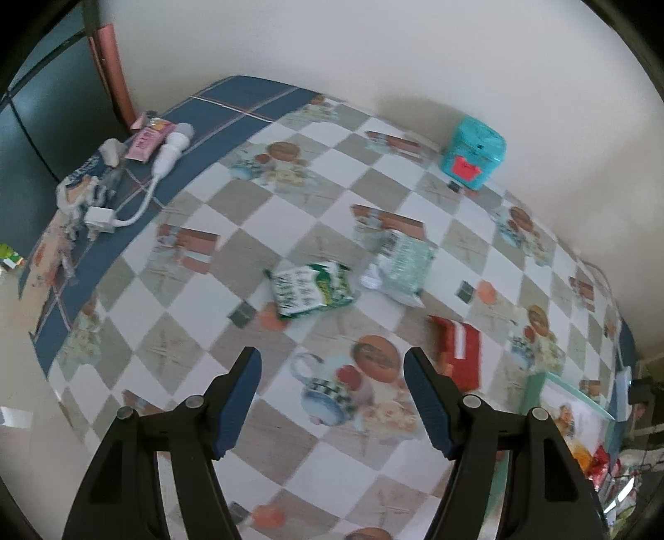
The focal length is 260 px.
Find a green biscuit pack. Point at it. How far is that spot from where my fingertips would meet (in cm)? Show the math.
Where the fingertips would meet: pixel (330, 352), depth ≈ 13.1 cm
Green biscuit pack: pixel (311, 288), depth ≈ 22.7 cm
Ahead = object depth − fingertip depth = 22.7 − 13.1 = 9.6 cm
Right of the fingertips ≈ -1.7 cm
Down from the fingertips ≈ -3.2 cm
Straight-line distance = √(ahead² + right² + down²) = √(9.6² + (-1.7)² + (-3.2)²) = 10.3 cm
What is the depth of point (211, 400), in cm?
7.4
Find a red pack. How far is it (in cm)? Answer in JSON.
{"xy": [461, 355], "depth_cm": 21.4}
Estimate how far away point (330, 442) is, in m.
0.199
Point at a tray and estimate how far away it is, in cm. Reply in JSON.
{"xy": [535, 395], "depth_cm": 20.4}
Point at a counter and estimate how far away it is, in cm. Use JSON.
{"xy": [286, 440], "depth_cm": 19.6}
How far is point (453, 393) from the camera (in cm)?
7.8
